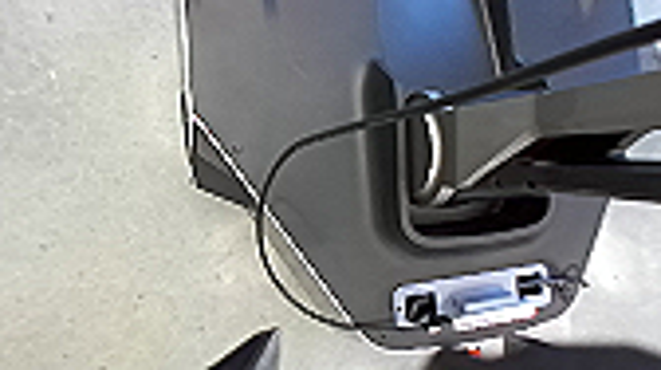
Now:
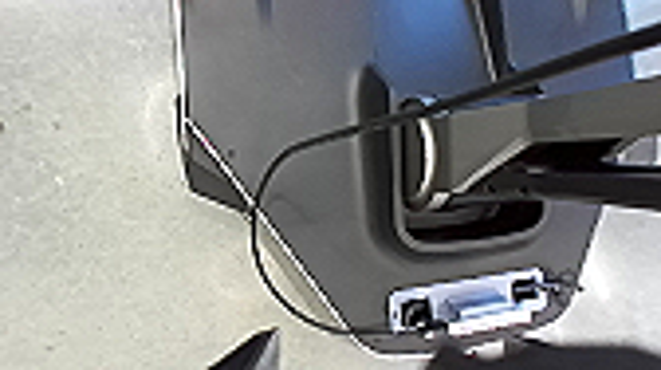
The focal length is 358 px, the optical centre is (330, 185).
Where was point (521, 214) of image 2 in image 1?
[525, 210]
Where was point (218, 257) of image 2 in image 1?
[222, 253]
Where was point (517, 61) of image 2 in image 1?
[524, 57]
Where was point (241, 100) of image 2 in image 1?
[247, 96]
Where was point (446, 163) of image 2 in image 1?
[452, 159]
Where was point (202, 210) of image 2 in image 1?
[208, 206]
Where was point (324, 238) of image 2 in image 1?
[329, 233]
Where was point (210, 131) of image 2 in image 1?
[214, 124]
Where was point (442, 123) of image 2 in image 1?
[448, 119]
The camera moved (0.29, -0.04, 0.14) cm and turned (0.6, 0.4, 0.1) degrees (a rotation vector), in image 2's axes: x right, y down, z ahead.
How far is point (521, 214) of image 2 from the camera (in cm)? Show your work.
Same point in image 1: (525, 210)
Lens distortion: small
With the camera's turn undone = (525, 210) rotated by (-0.6, -0.4, -0.1) degrees = (522, 213)
Shift in x = 522 - 521 = 1 px, too small to triangulate
Depth by eye: about 48.7 cm
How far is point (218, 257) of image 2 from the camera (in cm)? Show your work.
Same point in image 1: (222, 253)
Lens distortion: small
With the camera's turn undone = (222, 253) rotated by (-0.6, -0.4, -0.1) degrees = (219, 257)
Shift in x = 219 - 218 = 1 px, too small to triangulate
Depth by eye: about 67.5 cm
